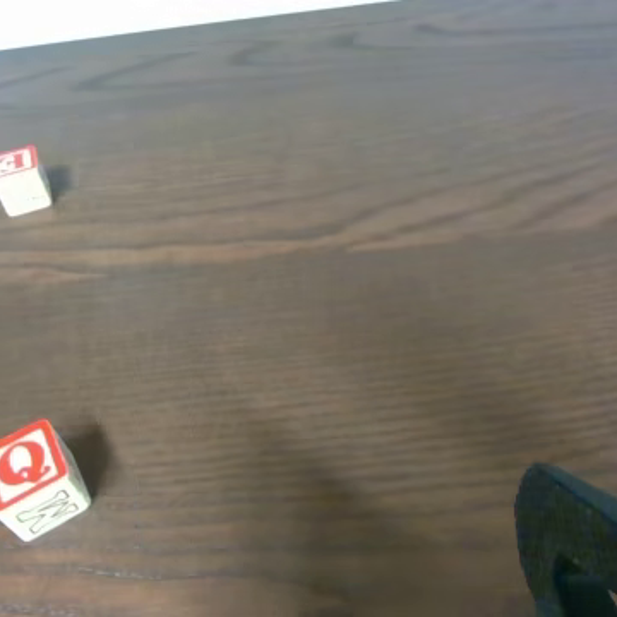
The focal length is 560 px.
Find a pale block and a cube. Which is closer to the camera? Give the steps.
Pale block: pixel (16, 172), depth: about 35.0 cm
Cube: pixel (35, 489), depth: about 20.6 cm
Depths: 20.6 < 35.0
Closer to the camera: cube
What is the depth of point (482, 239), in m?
0.308
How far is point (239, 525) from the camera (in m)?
0.219
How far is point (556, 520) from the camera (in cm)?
8.1
